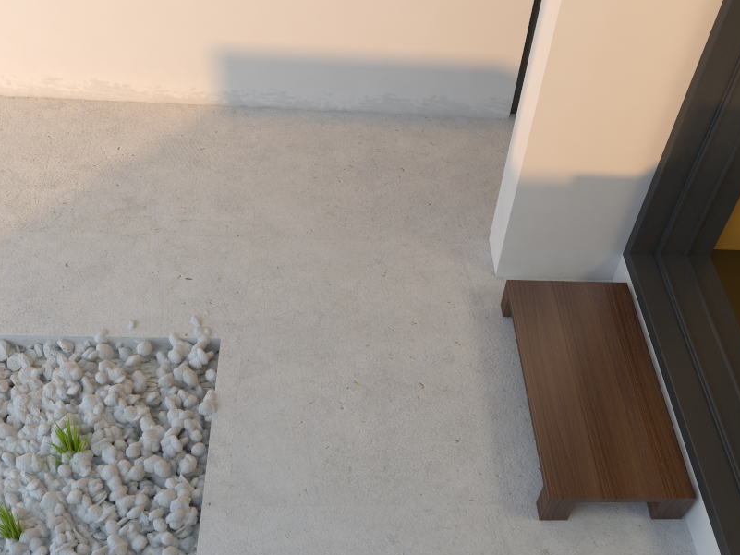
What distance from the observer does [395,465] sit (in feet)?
6.36

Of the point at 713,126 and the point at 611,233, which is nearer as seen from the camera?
the point at 713,126

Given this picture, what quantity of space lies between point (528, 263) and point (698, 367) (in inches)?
23.3

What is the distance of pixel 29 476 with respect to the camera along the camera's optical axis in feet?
6.16

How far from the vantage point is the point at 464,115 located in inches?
119

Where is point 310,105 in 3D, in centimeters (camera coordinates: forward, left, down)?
(298, 21, -60)

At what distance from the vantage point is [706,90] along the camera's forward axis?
1.97 m

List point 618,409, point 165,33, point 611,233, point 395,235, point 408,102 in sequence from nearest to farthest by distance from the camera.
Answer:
point 618,409 → point 611,233 → point 395,235 → point 165,33 → point 408,102

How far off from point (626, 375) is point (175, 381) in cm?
117

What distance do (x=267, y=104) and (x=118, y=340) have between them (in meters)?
1.13

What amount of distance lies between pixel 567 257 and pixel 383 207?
609 mm

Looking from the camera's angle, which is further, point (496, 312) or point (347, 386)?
point (496, 312)

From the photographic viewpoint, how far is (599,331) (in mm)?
2160

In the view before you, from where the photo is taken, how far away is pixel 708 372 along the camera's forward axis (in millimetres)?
2012

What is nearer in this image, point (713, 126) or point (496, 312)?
point (713, 126)

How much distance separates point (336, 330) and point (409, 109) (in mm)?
1078

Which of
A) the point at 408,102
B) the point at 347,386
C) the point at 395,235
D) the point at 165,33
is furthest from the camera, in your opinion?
the point at 408,102

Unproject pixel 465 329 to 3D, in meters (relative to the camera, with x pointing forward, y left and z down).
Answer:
(2.27, -0.27, 0.14)

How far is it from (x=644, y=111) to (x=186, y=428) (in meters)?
1.37

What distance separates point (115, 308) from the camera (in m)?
2.26

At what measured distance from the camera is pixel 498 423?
205 cm

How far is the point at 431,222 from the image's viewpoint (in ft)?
8.50

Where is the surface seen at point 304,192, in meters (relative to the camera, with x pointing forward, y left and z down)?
(2.66, 0.21, -0.27)
